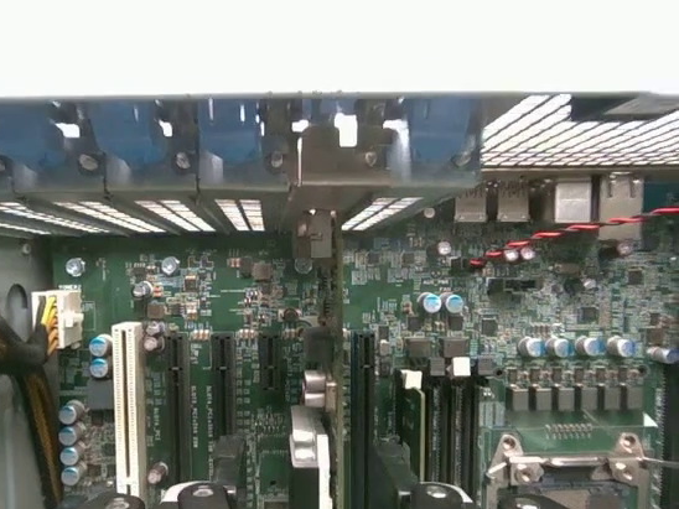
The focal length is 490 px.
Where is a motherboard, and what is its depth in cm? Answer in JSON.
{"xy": [496, 374], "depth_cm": 22.0}
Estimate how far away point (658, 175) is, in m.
0.189
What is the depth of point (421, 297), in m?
0.213
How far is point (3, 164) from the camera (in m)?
0.105
